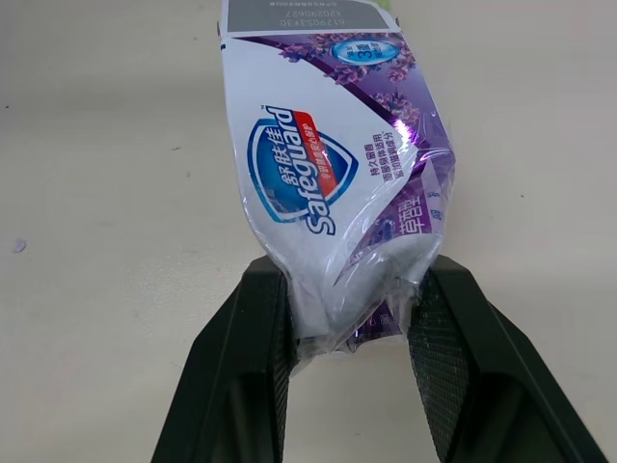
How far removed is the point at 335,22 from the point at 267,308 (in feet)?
0.318

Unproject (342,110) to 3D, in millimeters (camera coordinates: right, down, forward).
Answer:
(9, -32, 99)

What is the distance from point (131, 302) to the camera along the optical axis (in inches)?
4.97

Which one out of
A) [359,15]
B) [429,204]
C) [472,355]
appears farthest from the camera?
[359,15]

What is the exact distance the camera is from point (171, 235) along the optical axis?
13.3cm

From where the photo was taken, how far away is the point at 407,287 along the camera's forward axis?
78mm

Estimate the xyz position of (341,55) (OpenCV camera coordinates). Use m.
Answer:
(0.009, -0.052, 0.110)

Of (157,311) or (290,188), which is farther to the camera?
(157,311)

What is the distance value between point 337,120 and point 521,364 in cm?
6.8

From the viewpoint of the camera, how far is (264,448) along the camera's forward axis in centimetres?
6.7

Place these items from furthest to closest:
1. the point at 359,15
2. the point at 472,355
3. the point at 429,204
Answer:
the point at 359,15
the point at 429,204
the point at 472,355

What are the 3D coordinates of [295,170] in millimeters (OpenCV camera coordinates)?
(-3, -15, 88)

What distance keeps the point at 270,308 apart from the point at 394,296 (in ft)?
0.095

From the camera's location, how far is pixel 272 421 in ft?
0.208

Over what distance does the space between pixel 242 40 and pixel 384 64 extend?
43mm

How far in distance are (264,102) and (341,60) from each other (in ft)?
0.092

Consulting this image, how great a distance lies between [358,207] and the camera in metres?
0.083

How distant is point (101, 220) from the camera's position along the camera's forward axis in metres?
0.135

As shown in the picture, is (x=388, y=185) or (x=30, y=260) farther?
(x=30, y=260)

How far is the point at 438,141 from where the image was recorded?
94 mm

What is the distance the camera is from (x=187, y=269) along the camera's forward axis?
0.129m

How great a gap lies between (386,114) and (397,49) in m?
0.029

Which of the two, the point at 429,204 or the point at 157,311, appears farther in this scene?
the point at 157,311
